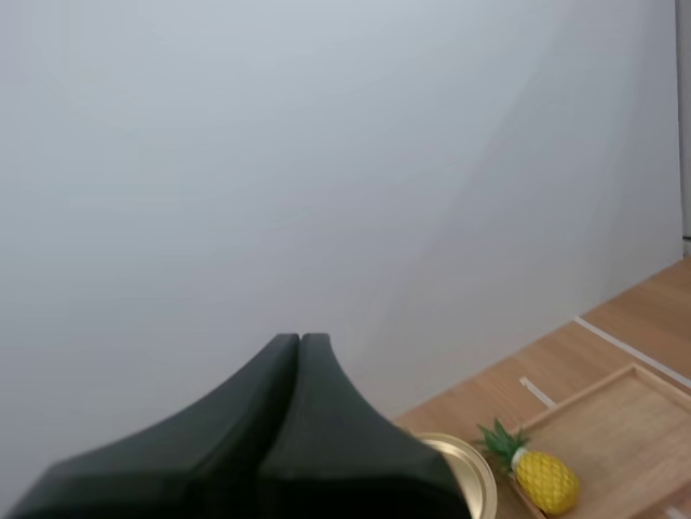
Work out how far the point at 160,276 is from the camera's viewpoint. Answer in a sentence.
The camera is separated from the point at 160,276 by 51.7 cm.
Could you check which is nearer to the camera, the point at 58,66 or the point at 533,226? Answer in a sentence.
Depth-wise, of the point at 58,66 and the point at 533,226, the nearer is the point at 58,66.
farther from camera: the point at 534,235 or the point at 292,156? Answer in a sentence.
Of the point at 534,235 and the point at 292,156, the camera is farther from the point at 534,235.
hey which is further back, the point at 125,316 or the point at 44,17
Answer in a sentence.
For the point at 125,316 versus the point at 44,17, the deeper object is the point at 125,316.
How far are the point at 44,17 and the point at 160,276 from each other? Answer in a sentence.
The point at 44,17 and the point at 160,276 are 28.6 cm apart.
